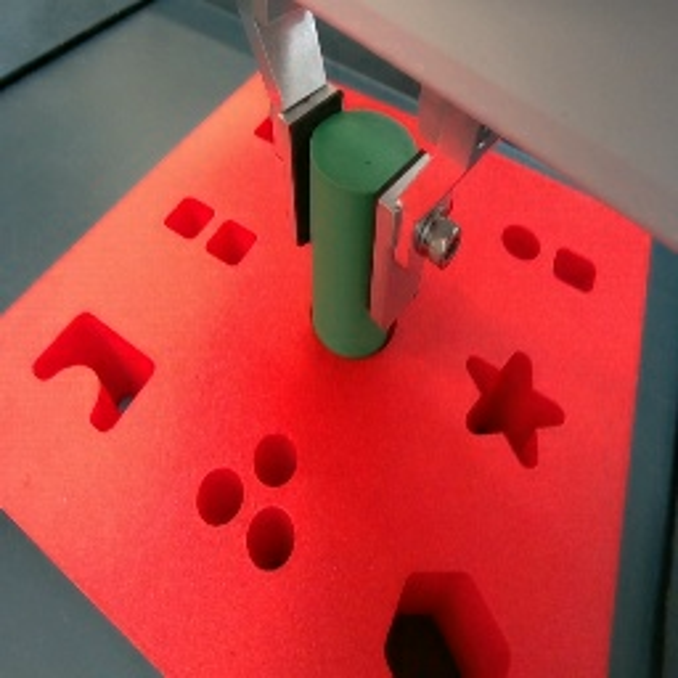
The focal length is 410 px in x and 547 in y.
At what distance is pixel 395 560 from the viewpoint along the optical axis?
127 mm

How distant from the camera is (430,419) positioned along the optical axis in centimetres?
15.0

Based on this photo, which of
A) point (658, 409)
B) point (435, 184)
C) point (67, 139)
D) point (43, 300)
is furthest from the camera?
point (67, 139)

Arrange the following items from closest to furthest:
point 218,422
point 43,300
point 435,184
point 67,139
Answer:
1. point 435,184
2. point 218,422
3. point 43,300
4. point 67,139

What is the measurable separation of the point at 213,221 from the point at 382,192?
0.104 metres

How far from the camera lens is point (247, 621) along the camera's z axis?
4.65 inches

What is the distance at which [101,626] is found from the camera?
0.160 m

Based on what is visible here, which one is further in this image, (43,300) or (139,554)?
(43,300)

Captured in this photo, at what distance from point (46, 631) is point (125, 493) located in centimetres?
6.9

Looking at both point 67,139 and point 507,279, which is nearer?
point 507,279

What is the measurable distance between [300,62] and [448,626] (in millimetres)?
154

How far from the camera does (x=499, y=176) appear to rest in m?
0.217

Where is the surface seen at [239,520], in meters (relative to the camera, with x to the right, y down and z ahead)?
(-0.029, 0.043, 0.131)

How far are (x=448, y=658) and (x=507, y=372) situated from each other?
3.44 inches

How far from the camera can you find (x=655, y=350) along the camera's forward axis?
0.229 meters

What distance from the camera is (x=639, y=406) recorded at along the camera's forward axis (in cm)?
21.2

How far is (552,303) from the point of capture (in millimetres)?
177

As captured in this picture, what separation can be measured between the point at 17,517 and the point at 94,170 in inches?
8.48

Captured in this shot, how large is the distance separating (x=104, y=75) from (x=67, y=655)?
33.1cm

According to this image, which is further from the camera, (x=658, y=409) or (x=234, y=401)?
(x=658, y=409)

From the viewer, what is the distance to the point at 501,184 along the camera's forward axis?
214mm

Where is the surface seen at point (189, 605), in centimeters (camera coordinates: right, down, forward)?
(-4.1, 5.8, 12.0)

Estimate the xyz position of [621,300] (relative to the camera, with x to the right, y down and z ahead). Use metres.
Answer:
(0.127, -0.013, 0.180)
